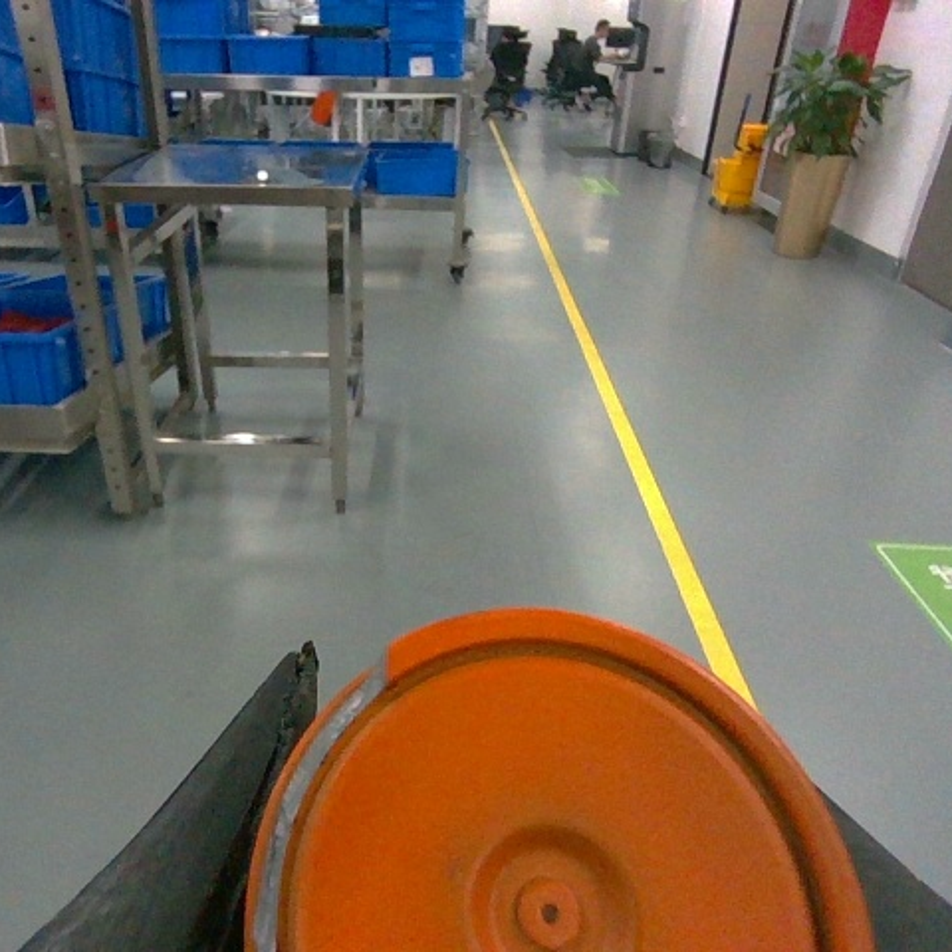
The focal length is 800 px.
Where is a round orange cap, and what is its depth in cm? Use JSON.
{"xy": [556, 792], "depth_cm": 6.3}
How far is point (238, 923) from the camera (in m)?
0.065
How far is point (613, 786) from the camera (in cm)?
6.3
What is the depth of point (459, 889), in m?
0.064
